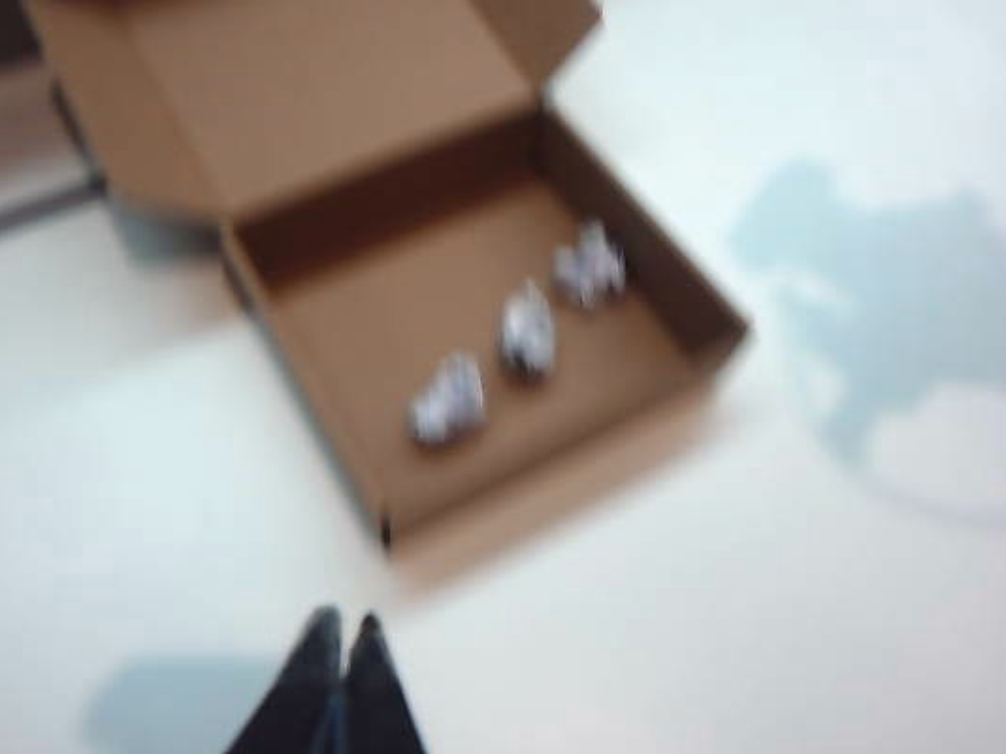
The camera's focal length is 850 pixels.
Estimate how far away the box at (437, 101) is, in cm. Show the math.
Actual size: about 24.0 cm
Edge pixels: (211, 221), (596, 18)
Apparent size = sqrt((596 - 211)^2 + (221 - 18)^2) = 435 px
Distance = focal length * actual size / apparent size = 850 * 24.0 / 435 = 46.9 cm
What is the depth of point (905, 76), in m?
0.594
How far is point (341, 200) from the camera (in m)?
0.474
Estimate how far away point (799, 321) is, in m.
0.491
